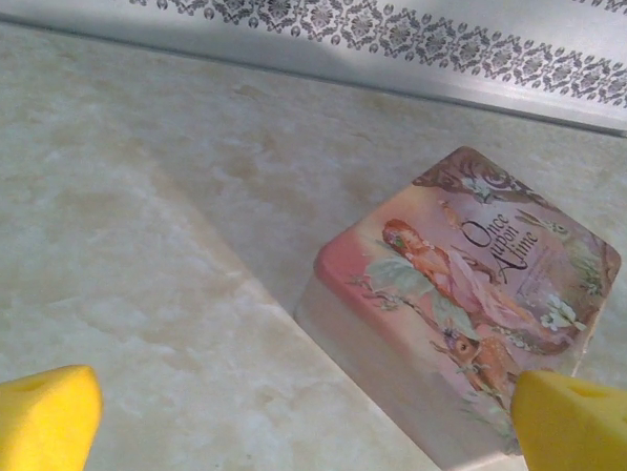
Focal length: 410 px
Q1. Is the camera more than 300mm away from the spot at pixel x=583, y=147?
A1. yes

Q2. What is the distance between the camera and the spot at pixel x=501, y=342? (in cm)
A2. 28.1cm

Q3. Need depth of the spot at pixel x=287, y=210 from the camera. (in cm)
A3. 41.9cm

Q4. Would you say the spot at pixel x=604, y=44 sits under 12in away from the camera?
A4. no

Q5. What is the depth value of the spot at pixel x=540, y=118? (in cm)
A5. 75.0cm

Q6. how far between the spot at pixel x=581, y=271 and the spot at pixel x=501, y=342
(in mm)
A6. 127mm

